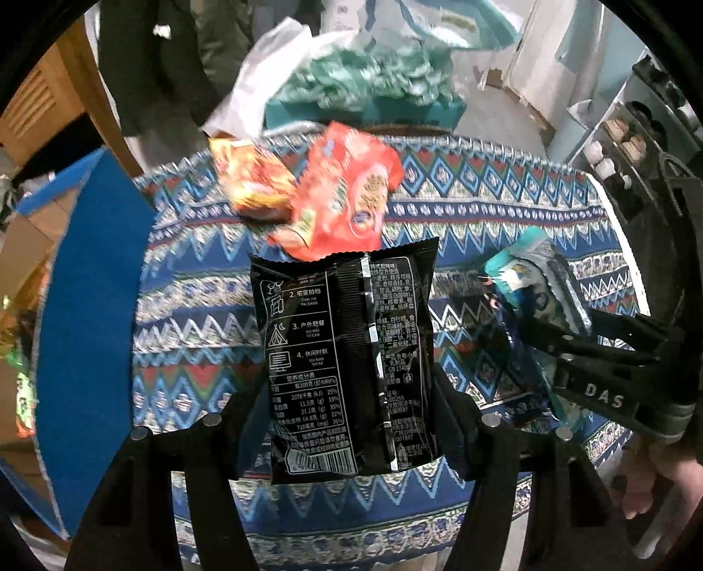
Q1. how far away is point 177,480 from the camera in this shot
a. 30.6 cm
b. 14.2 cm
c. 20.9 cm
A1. b. 14.2 cm

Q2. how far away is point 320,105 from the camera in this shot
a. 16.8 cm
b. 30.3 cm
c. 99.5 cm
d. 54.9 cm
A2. b. 30.3 cm

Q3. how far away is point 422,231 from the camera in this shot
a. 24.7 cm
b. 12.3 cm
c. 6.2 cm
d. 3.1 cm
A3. a. 24.7 cm

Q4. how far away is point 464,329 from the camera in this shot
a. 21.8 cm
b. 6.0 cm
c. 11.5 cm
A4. a. 21.8 cm

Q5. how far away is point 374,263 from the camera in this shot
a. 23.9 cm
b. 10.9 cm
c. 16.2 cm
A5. b. 10.9 cm

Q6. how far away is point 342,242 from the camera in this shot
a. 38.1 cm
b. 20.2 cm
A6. b. 20.2 cm

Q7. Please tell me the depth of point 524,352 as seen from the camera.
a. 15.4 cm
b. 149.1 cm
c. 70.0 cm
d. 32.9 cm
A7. a. 15.4 cm

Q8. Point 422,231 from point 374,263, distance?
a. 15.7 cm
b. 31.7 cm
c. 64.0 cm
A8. a. 15.7 cm

